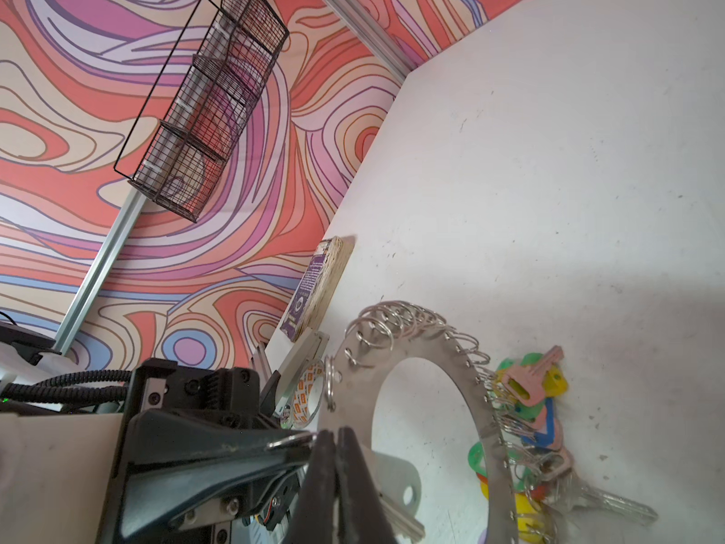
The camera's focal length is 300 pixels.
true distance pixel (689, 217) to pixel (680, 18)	190 millimeters
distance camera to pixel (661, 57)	279 millimeters
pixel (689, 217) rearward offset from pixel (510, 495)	30 millimeters
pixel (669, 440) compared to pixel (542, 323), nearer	pixel (669, 440)
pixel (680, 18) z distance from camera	284 millimeters
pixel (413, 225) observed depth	451 millimeters
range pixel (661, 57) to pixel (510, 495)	344 millimeters
